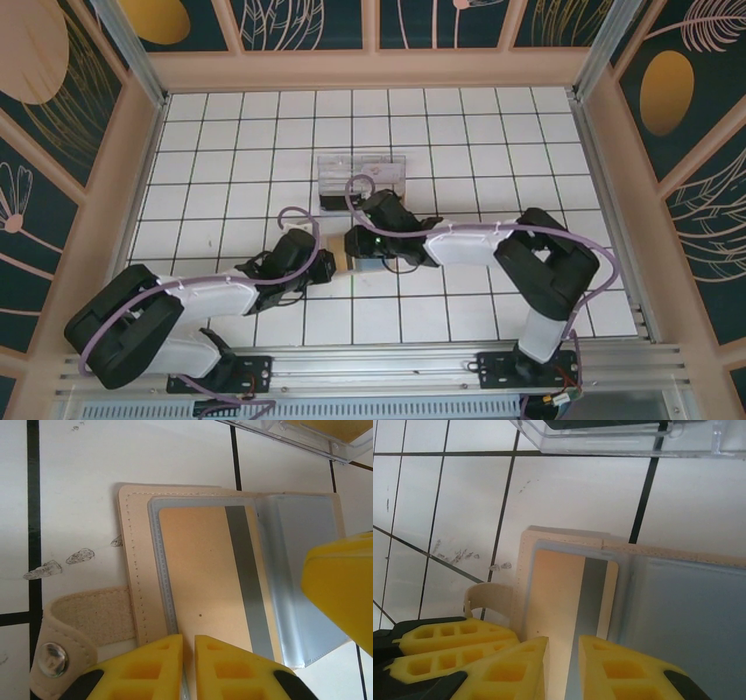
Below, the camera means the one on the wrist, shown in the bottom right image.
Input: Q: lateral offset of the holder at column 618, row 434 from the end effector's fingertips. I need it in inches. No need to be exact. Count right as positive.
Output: 1
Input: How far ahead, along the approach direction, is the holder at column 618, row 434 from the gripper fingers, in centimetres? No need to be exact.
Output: 7
